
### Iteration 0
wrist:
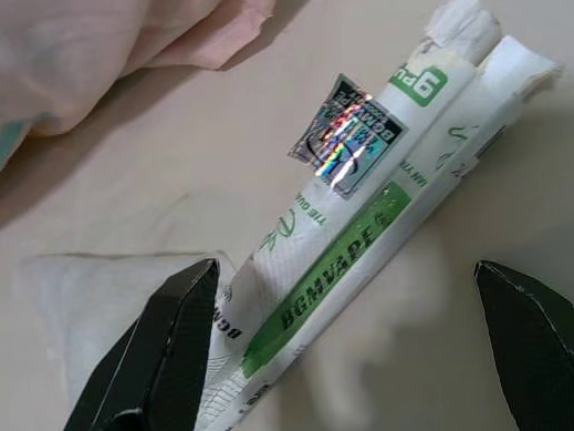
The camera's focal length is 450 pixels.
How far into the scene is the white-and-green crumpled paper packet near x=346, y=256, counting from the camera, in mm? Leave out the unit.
105


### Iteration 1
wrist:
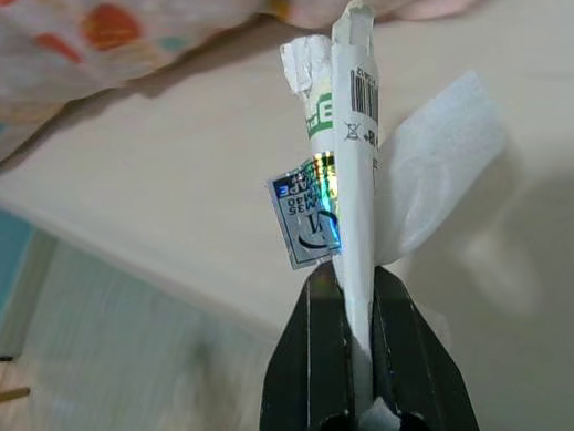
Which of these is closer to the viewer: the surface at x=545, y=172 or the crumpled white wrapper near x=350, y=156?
crumpled white wrapper near x=350, y=156


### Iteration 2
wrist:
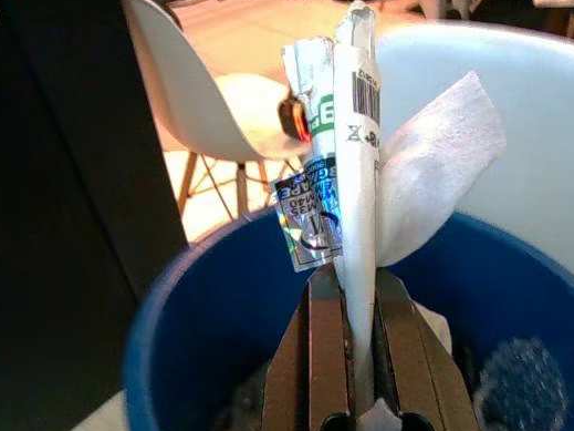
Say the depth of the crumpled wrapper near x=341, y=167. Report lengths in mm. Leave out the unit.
91

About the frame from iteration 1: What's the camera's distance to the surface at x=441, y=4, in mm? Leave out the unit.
185


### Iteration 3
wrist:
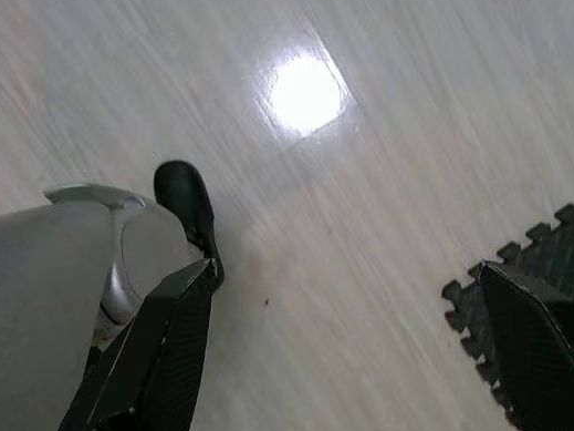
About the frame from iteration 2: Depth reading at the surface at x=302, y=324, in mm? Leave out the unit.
82

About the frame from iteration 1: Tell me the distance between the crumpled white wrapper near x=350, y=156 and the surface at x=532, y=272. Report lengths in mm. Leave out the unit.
85

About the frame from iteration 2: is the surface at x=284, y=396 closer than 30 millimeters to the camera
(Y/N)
N

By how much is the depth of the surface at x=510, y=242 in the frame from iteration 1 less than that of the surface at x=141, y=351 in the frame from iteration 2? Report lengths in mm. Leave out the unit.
114

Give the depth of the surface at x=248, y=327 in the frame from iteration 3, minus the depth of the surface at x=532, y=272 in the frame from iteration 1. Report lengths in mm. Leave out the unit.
488

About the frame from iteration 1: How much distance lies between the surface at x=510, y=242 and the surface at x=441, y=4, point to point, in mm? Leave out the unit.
105

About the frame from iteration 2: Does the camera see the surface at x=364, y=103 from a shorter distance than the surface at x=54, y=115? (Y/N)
Y

